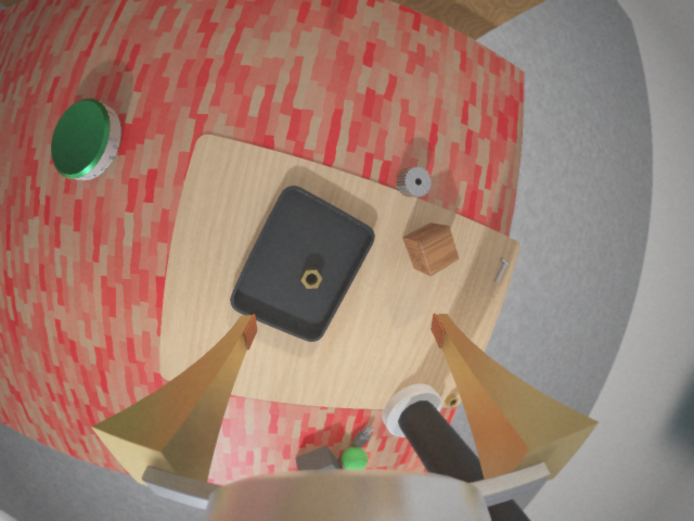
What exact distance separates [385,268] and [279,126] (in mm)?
195

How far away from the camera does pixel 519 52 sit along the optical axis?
132.9cm

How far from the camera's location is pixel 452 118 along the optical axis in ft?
1.041

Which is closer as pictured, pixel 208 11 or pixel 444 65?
pixel 208 11

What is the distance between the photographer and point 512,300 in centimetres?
164.3

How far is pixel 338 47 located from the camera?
0.264 m

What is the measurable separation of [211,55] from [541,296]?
86.94 inches

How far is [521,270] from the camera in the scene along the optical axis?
1.617 meters

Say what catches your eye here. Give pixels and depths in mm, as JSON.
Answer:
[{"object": "hex key", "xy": [501, 269], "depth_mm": 375}, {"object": "gear", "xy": [409, 179], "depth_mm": 292}, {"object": "can", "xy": [86, 140], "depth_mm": 183}, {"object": "block", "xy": [431, 248], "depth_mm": 292}, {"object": "plug", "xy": [363, 435], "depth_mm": 362}, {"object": "tray", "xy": [293, 250], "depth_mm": 293}]

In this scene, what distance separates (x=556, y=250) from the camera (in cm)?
170.1

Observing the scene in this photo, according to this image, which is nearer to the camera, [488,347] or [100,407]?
[100,407]

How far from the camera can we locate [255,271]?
287 mm

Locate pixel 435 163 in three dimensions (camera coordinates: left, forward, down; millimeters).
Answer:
(-106, 322, -116)

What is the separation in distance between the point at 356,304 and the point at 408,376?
0.139 metres

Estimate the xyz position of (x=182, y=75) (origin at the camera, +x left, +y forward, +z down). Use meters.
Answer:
(0.174, 0.227, -0.195)

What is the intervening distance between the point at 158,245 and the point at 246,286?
4.16 inches

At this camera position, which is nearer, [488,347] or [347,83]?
[347,83]

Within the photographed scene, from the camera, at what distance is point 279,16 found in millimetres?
238
